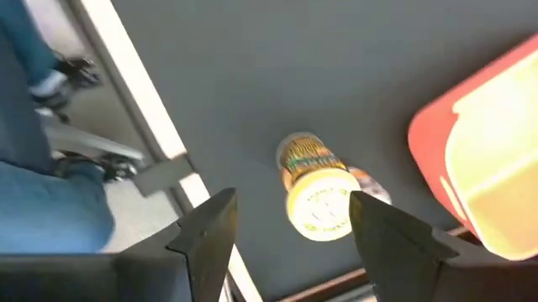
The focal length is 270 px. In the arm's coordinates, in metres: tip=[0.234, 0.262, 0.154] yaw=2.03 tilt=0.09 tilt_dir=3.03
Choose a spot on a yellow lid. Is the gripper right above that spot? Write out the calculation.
Yellow lid: at (318, 195)
Going straight down, the gripper lands at: (273, 124)
Error right in the image ≈ 0.023 m
Error up in the image ≈ -0.026 m
Image right, in the arm's axes = (cos(yaw), sin(yaw)) = (cos(2.03), sin(2.03)) = (-0.443, 0.896)
Image up, in the arm's axes = (-sin(yaw), cos(yaw)) = (-0.896, -0.443)
Move = error right · image right + error up · image up = 0.023 · (-0.443, 0.896) + (-0.026) · (-0.896, -0.443) = (0.013, 0.032) m
Target = tip + move = (0.234, 0.262) + (0.013, 0.032) = (0.247, 0.294) m
Distance to move = √(0.013² + 0.032²) = 0.035 m
Lined up (within 0.02 m)? 0.035 ≥ 0.02, so no
